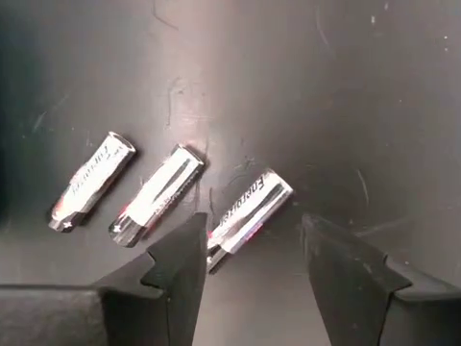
[request] Which ways, and how much each, should the gripper shift so its fingertips land on the silver battery at (261, 200) in centimetres?
[reply] 0.4 to the right, then 0.2 up, then 2.1 forward
